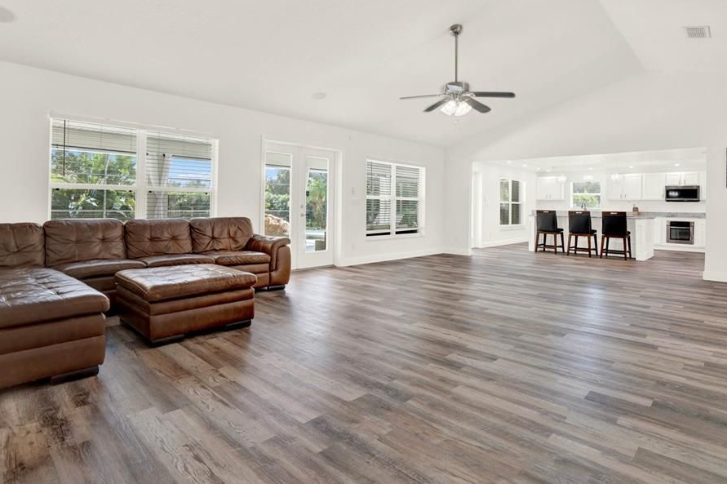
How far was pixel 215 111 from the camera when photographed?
18.4 feet

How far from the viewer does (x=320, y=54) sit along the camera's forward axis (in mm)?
4700

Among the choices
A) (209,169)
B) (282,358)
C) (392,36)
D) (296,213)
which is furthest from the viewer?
(296,213)

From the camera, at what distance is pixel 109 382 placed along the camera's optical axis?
2503 millimetres

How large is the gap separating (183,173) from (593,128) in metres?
7.01

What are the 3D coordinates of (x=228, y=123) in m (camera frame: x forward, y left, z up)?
(5.77, 1.92, 1.69)

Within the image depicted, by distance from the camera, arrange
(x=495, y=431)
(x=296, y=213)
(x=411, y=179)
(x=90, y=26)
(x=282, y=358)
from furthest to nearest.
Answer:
(x=411, y=179) > (x=296, y=213) > (x=90, y=26) > (x=282, y=358) > (x=495, y=431)

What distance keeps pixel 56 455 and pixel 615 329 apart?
3990 millimetres

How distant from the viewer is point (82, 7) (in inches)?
136

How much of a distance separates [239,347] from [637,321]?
3.64m

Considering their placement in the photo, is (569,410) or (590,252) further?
(590,252)

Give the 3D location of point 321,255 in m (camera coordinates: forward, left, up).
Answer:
(7.21, 0.75, -0.22)

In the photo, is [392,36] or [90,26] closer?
[90,26]

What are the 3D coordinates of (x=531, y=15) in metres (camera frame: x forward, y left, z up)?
(4.70, -2.00, 2.69)

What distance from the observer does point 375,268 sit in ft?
23.2

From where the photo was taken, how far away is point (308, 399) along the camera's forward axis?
2270 millimetres

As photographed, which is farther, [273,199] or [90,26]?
[273,199]

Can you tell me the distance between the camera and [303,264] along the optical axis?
694cm

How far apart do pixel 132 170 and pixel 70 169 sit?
2.06 ft

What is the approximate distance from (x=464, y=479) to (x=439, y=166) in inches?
326

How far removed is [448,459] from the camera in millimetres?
1739

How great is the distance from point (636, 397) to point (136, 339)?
3.50 meters

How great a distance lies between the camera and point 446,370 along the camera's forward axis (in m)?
2.69
